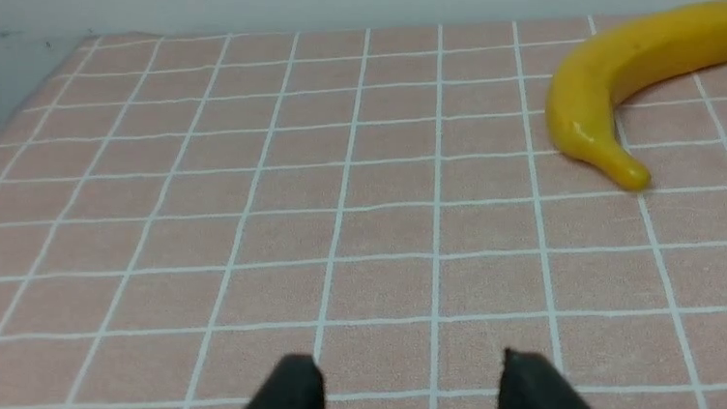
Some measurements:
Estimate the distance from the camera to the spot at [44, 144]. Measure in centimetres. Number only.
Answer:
44.7
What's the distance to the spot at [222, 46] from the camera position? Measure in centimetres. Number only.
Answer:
52.1
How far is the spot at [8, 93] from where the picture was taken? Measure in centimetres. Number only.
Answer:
58.8
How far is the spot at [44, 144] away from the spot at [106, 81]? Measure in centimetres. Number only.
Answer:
6.5
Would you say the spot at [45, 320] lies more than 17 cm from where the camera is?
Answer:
Yes.
